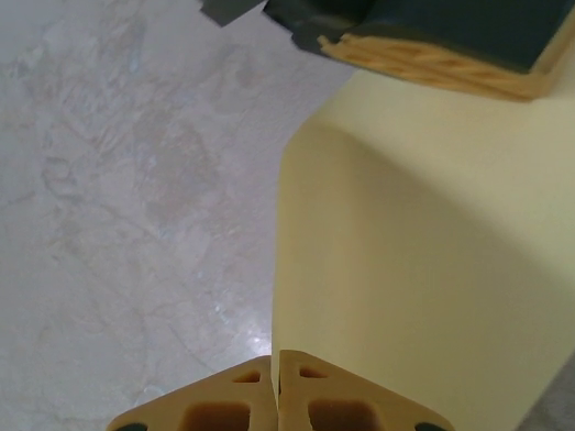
Which lies at the greater depth: the point at (494, 249) or the point at (408, 124)?
=> The point at (408, 124)
How far off is the point at (564, 396) from whoever took this picture?
=> Roughly 10.4cm
Estimate how far from the lens the point at (203, 375) is.
=> Roughly 15.9cm
How far apart are the point at (494, 249) and the point at (564, 396) in real space, point to point?
=> Roughly 3.9cm
What is the depth separation between the point at (407, 253) and the point at (130, 214), the farther of the two?
=> Roughly 7.1cm
